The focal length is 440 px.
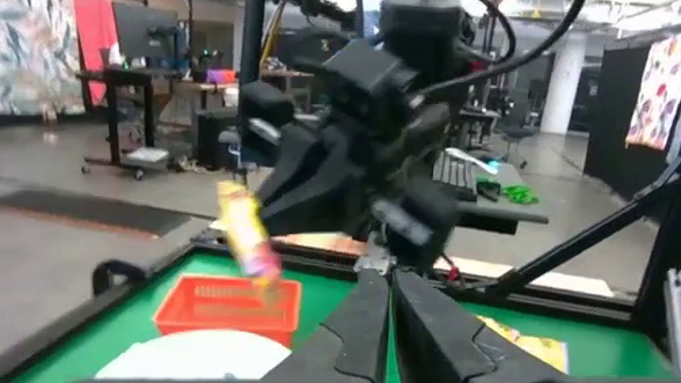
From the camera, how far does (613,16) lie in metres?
4.642

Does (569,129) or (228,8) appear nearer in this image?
(569,129)

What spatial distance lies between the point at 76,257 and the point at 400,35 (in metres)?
2.782

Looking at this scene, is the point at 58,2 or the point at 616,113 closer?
the point at 616,113

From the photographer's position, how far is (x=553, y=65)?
469.6 centimetres

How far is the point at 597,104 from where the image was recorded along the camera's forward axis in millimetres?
5172

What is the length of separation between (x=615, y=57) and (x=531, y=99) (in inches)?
51.09

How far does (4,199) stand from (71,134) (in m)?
2.454

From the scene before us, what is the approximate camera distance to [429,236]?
0.272m

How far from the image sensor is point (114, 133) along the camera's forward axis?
4403 millimetres

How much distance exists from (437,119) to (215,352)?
0.846ft

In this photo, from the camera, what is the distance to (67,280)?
2.294 m

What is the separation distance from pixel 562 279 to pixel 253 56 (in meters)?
0.841

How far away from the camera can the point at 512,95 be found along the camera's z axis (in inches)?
181.31

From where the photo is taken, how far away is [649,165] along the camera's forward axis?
4191 mm

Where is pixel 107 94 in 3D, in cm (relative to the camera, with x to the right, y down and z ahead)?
(-225.6, -94.2, 432.5)

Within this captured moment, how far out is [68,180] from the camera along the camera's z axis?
389.2 centimetres

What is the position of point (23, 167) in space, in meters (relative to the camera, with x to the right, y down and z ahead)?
(-2.981, -0.226, 4.173)

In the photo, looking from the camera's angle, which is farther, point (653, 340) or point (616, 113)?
point (616, 113)

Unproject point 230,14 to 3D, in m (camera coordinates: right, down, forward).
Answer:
(-1.349, -2.183, 5.525)

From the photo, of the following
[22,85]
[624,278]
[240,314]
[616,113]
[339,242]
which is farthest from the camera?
[22,85]

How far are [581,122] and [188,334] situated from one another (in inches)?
224.26

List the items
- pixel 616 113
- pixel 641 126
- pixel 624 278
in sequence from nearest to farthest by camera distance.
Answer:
pixel 624 278 < pixel 641 126 < pixel 616 113
